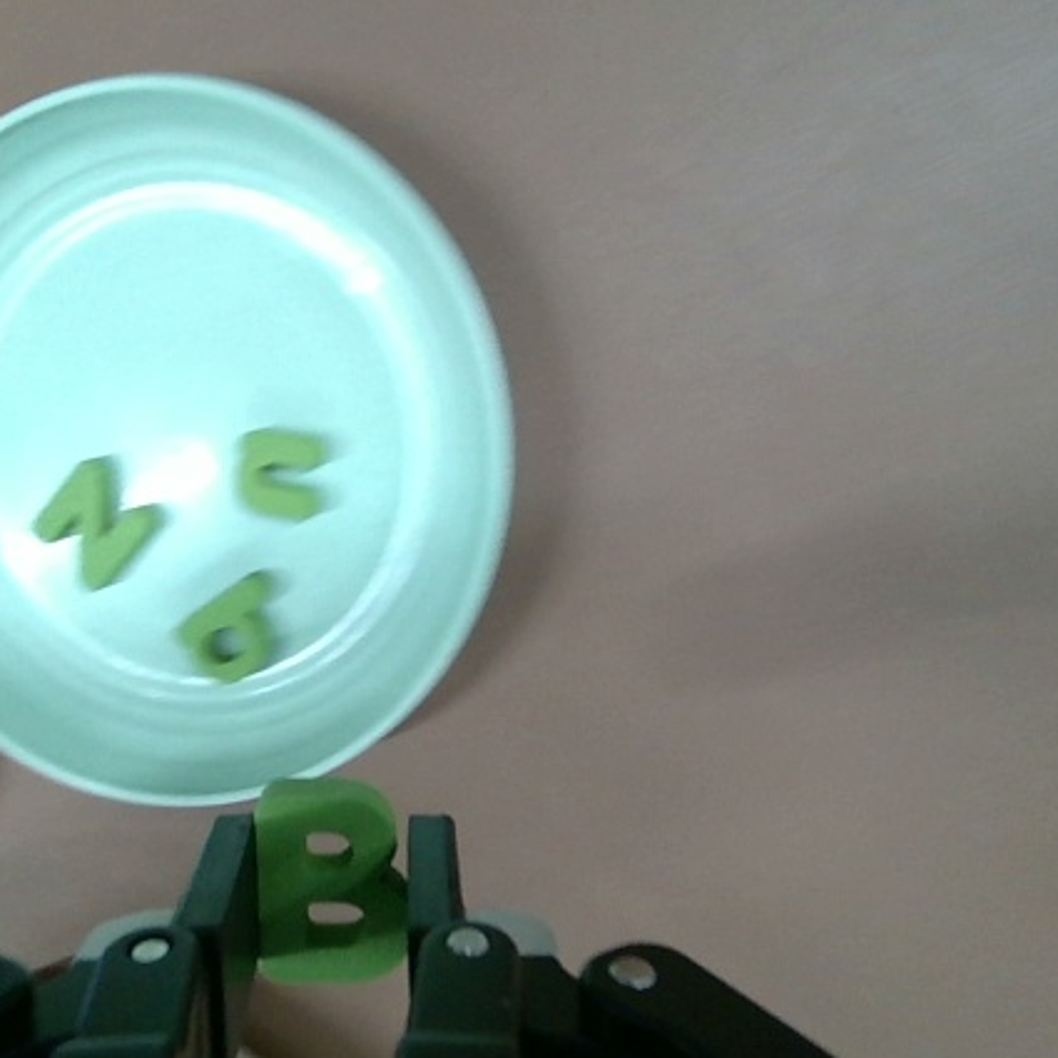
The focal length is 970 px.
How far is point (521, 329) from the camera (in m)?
0.263
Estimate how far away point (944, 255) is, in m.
0.238
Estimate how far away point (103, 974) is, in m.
0.111
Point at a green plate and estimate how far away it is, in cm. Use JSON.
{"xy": [155, 277], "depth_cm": 27.7}
